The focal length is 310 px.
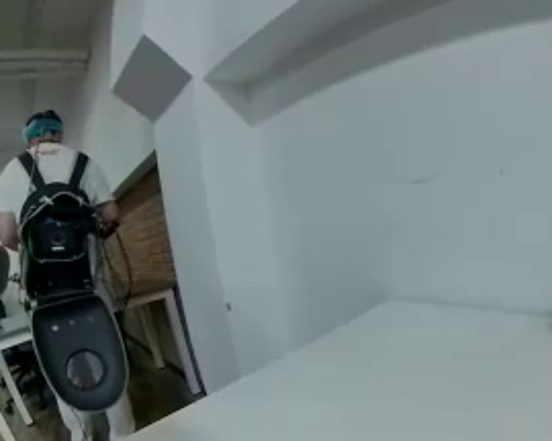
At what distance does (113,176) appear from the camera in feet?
7.140

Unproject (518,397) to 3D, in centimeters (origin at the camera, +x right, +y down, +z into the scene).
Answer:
(28.3, 19.6, 24.7)

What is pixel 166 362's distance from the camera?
2390mm

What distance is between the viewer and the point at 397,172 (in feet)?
2.283

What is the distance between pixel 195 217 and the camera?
1.095m

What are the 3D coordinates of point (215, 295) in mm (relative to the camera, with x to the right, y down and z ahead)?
(-212, 249, 1046)

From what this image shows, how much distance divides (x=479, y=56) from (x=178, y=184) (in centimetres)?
100.8

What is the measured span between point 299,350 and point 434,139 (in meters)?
0.523

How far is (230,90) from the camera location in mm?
1092

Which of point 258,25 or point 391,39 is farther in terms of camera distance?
point 258,25

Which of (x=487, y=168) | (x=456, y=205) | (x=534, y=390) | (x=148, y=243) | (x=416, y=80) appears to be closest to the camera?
(x=534, y=390)

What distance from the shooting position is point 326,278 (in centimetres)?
89.9

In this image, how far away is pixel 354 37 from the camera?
0.767m

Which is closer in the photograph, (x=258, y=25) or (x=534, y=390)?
(x=534, y=390)

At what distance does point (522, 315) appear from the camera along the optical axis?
1.501 ft

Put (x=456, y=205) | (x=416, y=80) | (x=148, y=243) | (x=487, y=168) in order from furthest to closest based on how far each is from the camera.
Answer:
1. (x=148, y=243)
2. (x=416, y=80)
3. (x=456, y=205)
4. (x=487, y=168)

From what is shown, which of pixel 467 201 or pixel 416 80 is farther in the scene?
pixel 416 80

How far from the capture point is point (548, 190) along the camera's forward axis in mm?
440

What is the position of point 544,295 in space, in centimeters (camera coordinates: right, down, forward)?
(51.0, 11.5, 43.7)

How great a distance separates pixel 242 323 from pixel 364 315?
520 millimetres

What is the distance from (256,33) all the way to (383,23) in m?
0.320

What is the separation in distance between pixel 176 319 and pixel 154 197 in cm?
77.8

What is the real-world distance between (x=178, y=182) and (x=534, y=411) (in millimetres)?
1202
